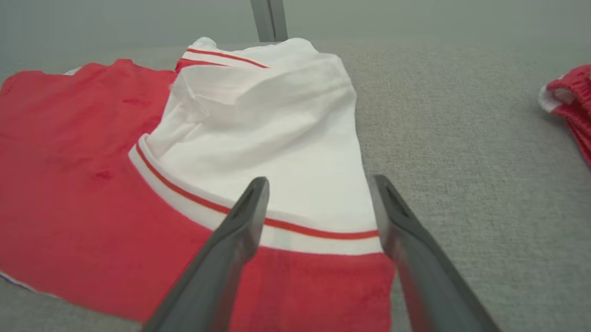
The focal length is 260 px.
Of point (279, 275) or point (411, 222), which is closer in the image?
point (411, 222)

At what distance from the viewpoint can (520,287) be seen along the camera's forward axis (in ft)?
0.362

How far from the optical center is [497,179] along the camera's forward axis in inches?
5.75

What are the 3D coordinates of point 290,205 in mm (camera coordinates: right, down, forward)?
(-2, 20, 138)

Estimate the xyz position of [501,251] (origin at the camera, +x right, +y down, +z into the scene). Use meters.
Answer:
(0.102, 0.042, 0.121)

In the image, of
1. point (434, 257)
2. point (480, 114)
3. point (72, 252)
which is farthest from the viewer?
point (480, 114)

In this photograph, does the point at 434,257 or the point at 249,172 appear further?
the point at 249,172

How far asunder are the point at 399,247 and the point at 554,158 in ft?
0.513

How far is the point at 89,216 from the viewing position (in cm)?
15.6

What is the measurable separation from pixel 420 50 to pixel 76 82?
0.373 meters

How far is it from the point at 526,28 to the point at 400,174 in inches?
25.20

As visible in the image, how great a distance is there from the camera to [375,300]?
0.358 ft

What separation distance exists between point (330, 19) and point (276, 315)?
2.079ft

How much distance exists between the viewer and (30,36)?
736 millimetres

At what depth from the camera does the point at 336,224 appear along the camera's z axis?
127 mm

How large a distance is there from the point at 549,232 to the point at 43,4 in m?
1.056

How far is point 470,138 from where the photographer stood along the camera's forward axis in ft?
0.557

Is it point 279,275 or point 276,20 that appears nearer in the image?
point 279,275

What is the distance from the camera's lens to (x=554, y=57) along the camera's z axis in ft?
0.794

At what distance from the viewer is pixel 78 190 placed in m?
0.171

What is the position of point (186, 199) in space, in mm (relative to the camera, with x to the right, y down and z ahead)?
(-60, 19, 146)

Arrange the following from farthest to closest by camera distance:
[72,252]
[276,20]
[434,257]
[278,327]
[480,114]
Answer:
[276,20]
[480,114]
[72,252]
[278,327]
[434,257]

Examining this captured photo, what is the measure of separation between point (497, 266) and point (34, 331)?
232 millimetres
